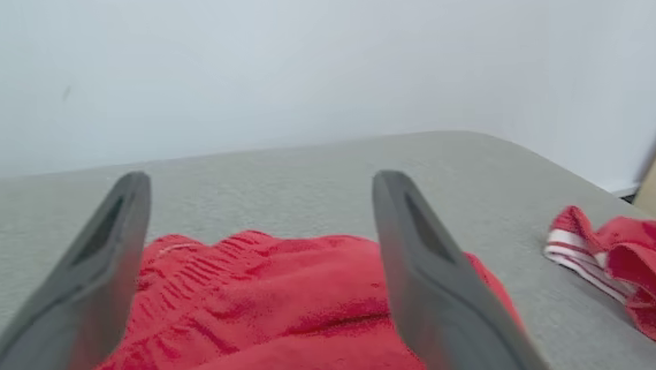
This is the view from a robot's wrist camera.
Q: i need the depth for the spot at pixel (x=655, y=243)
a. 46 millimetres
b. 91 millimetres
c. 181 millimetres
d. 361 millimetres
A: d.
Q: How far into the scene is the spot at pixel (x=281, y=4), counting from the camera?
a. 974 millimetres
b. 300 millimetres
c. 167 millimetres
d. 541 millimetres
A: d.
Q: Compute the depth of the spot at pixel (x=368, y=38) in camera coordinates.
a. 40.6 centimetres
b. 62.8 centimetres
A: b.
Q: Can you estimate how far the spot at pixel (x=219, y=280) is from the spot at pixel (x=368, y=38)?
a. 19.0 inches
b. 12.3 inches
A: a.
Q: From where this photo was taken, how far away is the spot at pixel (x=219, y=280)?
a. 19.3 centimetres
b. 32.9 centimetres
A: a.
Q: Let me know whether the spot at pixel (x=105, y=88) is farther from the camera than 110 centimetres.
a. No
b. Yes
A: a.
